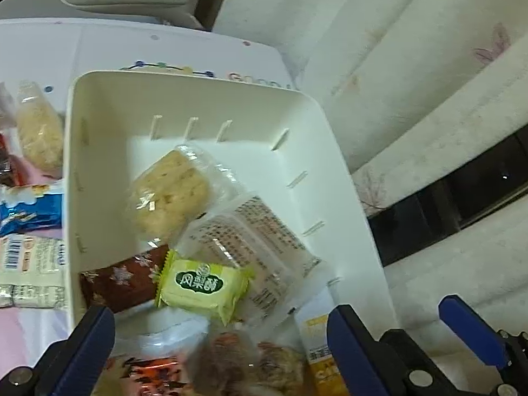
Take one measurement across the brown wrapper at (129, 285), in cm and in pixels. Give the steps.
True size ~ 3.6 cm
Edge pixels: (121, 262), (137, 306)
Size in the image = sqrt((137 - 121)**2 + (306 - 262)**2) = 47 px
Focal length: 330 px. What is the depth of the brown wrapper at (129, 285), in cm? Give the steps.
Distance = focal length * true size / size in the image = 330 * 3.6 / 47 = 25.3 cm
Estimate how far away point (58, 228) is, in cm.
27.3
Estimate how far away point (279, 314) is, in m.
0.269
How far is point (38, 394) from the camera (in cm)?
6.7
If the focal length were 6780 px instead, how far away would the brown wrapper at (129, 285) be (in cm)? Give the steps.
Distance = focal length * true size / size in the image = 6780 * 3.6 / 47 = 519.3 cm
